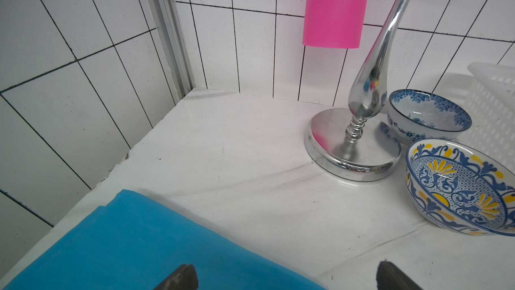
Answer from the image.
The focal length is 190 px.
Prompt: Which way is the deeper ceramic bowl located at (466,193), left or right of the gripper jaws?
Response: Right.

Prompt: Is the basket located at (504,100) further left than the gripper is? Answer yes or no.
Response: No.

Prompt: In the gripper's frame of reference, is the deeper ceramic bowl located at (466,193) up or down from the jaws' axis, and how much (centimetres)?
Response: Down: 4.8 centimetres.

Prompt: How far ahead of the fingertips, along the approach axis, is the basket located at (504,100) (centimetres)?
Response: 20.3 centimetres.

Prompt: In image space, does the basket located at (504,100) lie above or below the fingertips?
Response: Above.

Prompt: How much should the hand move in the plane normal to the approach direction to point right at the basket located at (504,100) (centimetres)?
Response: Right: 30.7 centimetres / up: 4.1 centimetres.

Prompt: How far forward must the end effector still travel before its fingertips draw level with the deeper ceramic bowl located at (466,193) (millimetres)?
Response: 126 millimetres.

